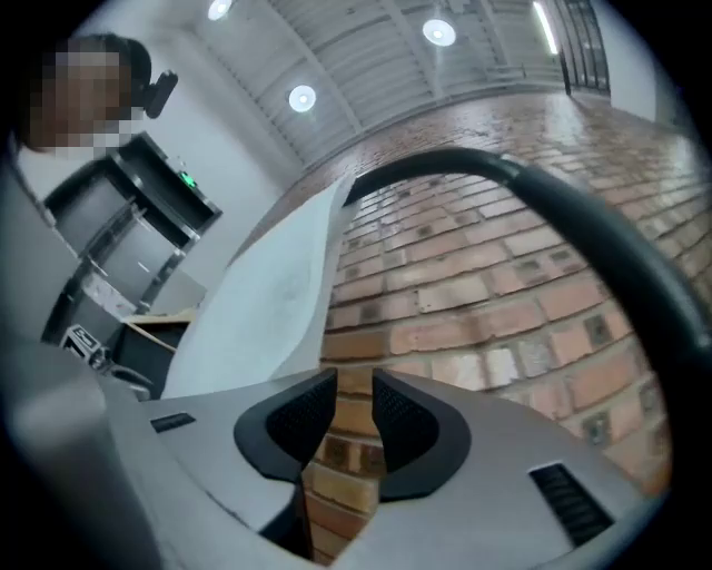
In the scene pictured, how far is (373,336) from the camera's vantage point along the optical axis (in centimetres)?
29.4

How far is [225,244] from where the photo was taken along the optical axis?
6.846 feet

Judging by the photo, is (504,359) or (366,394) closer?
(504,359)

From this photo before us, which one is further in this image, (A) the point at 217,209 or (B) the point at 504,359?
(A) the point at 217,209

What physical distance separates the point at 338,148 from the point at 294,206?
9.156 ft

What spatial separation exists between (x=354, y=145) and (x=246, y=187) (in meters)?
2.161

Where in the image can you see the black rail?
(579, 223)

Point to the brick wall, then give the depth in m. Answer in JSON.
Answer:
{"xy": [478, 295], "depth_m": 0.234}

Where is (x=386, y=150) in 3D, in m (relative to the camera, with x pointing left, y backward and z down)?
(-0.234, -1.095, -1.032)

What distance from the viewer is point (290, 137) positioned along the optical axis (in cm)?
316.6

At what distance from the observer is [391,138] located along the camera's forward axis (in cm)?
139.9

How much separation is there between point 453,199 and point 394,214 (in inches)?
7.03

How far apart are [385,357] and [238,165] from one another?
3.953m

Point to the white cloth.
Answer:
(267,300)

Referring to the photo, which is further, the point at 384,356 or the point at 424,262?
the point at 424,262

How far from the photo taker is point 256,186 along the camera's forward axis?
2762 millimetres

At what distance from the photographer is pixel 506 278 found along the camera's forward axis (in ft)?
0.723

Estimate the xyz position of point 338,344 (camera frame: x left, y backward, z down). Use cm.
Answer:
(3.6, -32.4, 12.3)

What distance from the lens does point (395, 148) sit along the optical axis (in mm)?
1031

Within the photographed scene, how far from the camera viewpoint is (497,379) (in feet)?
0.519
